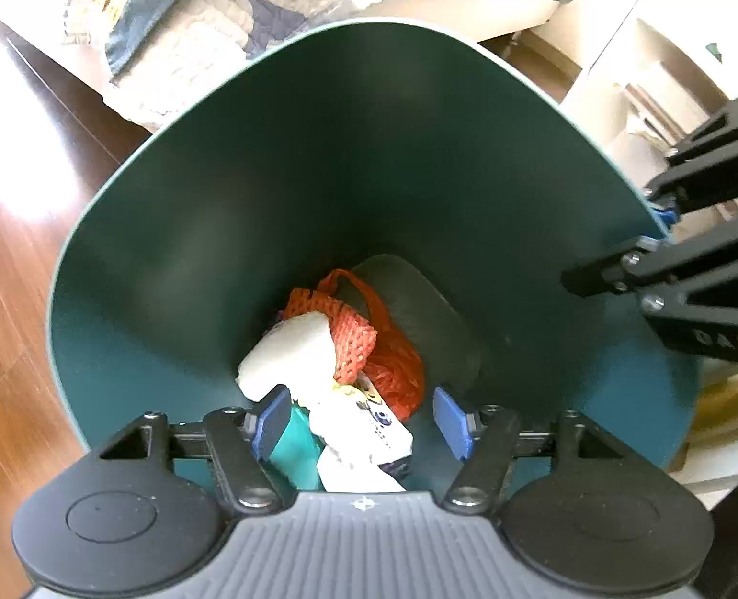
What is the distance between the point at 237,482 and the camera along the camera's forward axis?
0.206 feet

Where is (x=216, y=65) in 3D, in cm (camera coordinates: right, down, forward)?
(-9.9, -15.4, 17.9)

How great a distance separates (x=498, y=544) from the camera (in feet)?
0.151

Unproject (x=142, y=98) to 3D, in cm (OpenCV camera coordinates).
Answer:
(-15.5, -14.0, 17.9)

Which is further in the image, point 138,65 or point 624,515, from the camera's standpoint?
point 138,65

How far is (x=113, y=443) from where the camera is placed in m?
0.069

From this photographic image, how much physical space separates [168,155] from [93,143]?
56.8 centimetres

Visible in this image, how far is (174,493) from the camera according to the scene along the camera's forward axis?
2.12 inches

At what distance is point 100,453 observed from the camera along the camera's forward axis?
6.3 cm

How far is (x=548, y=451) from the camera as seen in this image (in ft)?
0.280

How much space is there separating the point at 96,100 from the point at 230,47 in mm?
609

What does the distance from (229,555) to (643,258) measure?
14.9 centimetres

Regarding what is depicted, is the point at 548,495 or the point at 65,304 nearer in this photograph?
the point at 548,495

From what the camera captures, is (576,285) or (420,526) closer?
(420,526)

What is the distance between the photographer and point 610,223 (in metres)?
0.124

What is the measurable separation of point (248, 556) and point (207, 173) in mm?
141

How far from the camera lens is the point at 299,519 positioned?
0.054 metres
